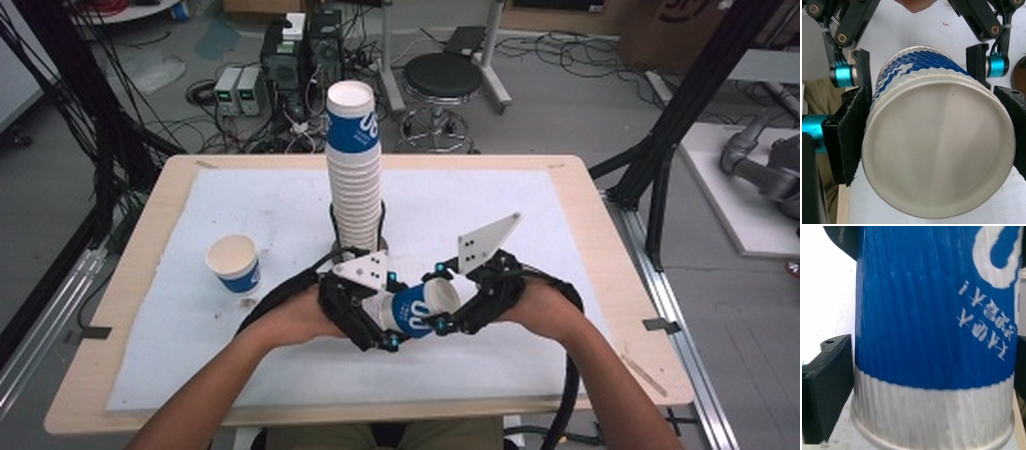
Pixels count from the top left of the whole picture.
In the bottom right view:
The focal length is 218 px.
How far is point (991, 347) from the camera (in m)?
0.074
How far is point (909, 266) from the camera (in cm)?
6.7
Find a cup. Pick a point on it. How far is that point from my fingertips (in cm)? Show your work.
Where the fingertips would meet: pixel (931, 360), depth ≈ 11.4 cm
Cup: pixel (936, 326), depth ≈ 7.0 cm
Forward = object depth − fingertip depth = 7.0 − 11.4 = -4.4 cm
Right of the fingertips ≈ -0.2 cm
Down from the fingertips ≈ -1.4 cm
Total distance = √(forward² + right² + down²) = √((-4.4)² + (-0.2)² + (-1.4)²) = 4.6 cm
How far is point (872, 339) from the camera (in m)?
0.077
